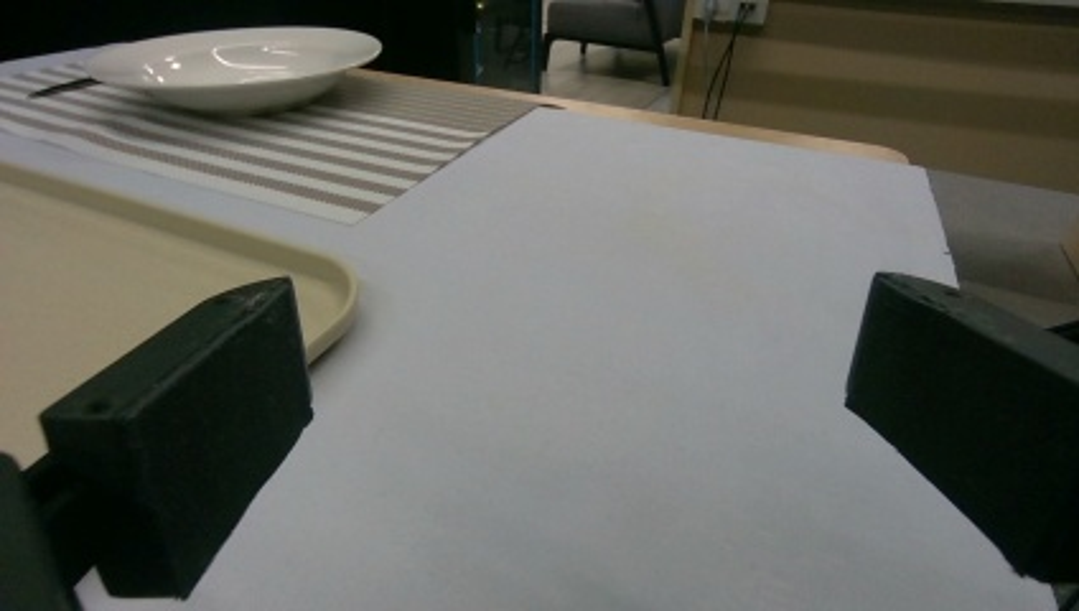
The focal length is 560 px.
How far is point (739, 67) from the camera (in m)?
1.42
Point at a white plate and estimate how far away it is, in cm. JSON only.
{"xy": [291, 57], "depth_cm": 50.0}
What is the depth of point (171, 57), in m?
0.47
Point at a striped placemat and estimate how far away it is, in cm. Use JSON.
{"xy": [327, 159], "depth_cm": 35.1}
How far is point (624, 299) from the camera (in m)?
0.23
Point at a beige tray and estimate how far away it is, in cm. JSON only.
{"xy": [113, 263], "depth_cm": 24.4}
